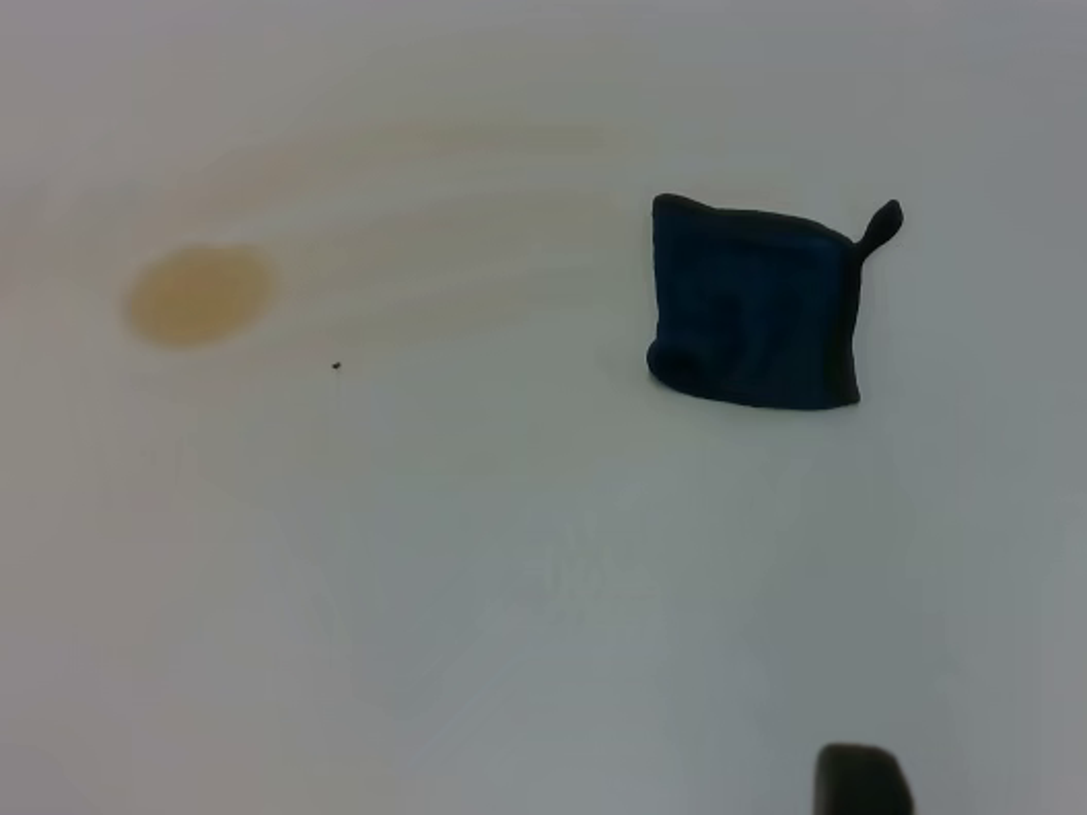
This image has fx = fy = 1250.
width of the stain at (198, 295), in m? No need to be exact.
about 0.07 m
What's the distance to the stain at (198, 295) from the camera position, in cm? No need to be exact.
about 62 cm
